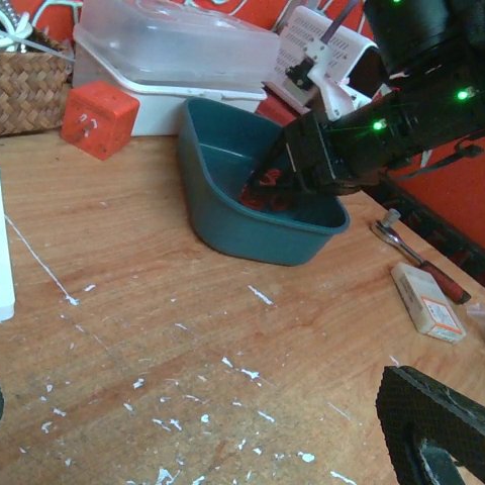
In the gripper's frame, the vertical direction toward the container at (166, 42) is up.
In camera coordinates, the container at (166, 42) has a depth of 44.3 cm.
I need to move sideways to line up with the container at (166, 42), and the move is 2.8 cm to the left.
